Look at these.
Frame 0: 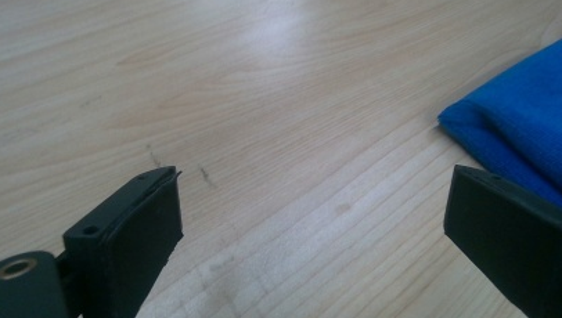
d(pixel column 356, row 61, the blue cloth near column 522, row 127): 12 centimeters
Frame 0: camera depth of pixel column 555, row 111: 17 centimeters
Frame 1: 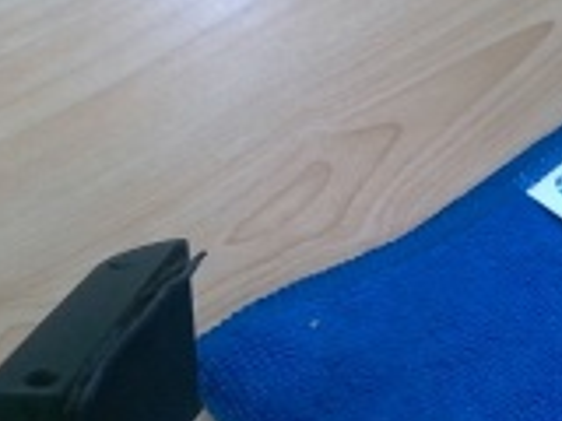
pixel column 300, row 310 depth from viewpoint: 18 centimeters
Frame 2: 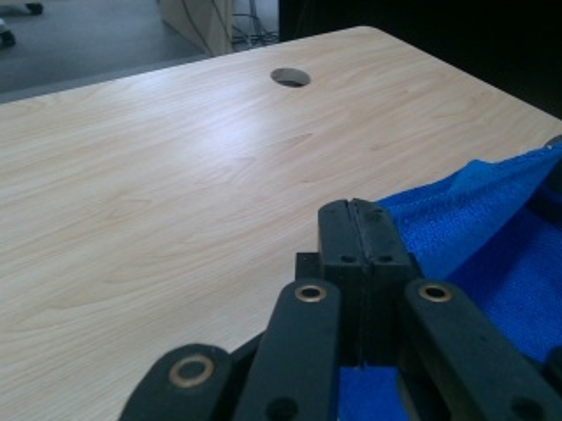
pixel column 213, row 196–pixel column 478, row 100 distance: 38 centimeters
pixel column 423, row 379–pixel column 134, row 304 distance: 21 centimeters
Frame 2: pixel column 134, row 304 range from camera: 24 centimeters
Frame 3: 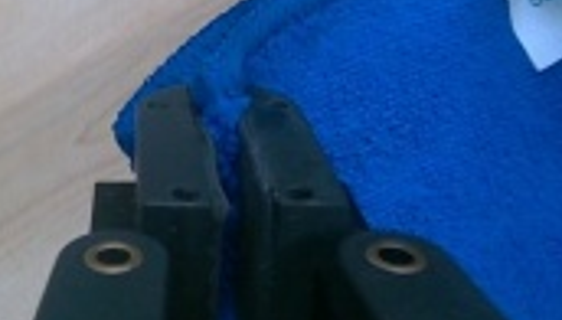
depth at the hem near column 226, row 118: 10 centimeters
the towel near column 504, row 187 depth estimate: 15 centimeters
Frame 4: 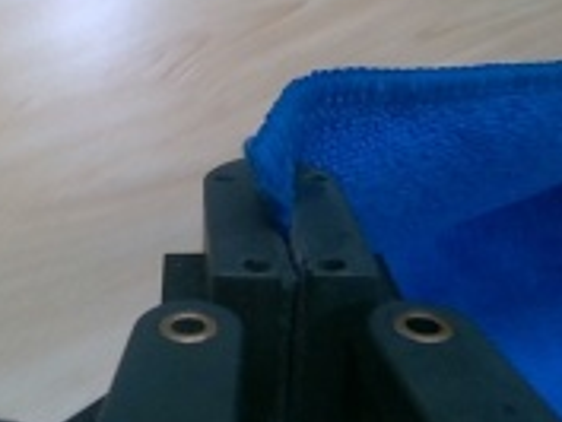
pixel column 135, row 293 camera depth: 24 centimeters
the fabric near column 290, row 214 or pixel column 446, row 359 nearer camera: Pixel column 446, row 359
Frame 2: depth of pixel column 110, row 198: 30 centimeters
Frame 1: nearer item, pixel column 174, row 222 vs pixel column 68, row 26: Pixel column 174, row 222
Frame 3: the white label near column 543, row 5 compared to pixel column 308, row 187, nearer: Pixel column 308, row 187
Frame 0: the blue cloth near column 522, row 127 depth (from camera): 16 centimeters
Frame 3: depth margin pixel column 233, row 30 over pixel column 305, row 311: 3 centimeters
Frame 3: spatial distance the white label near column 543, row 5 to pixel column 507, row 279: 6 centimeters
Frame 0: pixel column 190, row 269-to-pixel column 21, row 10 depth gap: 10 centimeters
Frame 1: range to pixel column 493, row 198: 20 centimeters
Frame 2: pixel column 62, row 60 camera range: 157 centimeters
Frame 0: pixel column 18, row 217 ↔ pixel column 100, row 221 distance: 14 centimeters
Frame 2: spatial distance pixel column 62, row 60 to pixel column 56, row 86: 20 centimeters
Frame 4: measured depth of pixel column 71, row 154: 27 centimeters
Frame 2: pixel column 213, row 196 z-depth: 31 centimeters
